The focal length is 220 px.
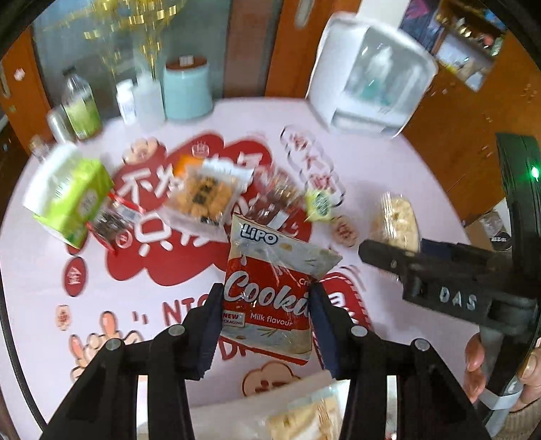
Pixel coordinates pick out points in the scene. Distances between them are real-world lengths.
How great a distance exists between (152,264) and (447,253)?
344 mm

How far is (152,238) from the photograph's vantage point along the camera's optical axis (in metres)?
0.285

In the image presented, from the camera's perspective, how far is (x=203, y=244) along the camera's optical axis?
297 mm

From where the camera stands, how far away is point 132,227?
287 mm

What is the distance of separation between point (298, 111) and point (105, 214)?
497mm

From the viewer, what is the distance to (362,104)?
1.341 ft

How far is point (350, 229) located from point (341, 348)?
31.0 cm

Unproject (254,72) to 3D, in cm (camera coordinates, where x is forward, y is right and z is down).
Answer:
(50.0, -3.9, -40.2)

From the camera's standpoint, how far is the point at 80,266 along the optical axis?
0.235m

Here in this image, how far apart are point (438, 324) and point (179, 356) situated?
0.442m

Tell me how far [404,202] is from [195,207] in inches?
9.40

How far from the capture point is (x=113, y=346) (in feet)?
0.187

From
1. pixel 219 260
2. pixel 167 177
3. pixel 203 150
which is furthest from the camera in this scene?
pixel 203 150

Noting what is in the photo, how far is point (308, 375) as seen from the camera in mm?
227

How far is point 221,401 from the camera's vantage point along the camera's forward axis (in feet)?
0.631

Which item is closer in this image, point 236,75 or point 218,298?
point 218,298

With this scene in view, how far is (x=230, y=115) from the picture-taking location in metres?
0.468

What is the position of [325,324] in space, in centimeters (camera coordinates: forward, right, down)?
(8.4, 2.4, 4.4)

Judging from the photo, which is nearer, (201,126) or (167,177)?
(167,177)

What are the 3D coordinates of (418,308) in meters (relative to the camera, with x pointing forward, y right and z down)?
(0.299, 0.261, 0.149)

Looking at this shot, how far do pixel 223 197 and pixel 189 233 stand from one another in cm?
7.1

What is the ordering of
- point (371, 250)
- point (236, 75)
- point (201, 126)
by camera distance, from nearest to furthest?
1. point (371, 250)
2. point (201, 126)
3. point (236, 75)

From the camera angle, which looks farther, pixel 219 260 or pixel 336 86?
pixel 336 86
